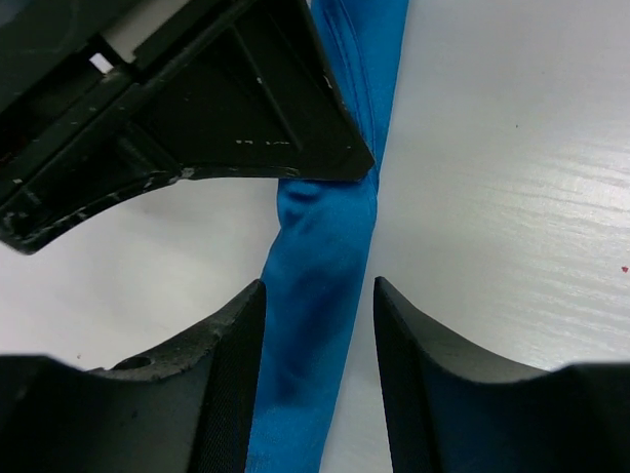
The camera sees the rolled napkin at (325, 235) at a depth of 16 cm.
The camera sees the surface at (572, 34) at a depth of 15 cm.
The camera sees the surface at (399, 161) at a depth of 18 cm.
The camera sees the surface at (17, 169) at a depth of 9 cm.
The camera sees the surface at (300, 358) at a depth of 17 cm.
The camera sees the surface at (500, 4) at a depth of 16 cm.
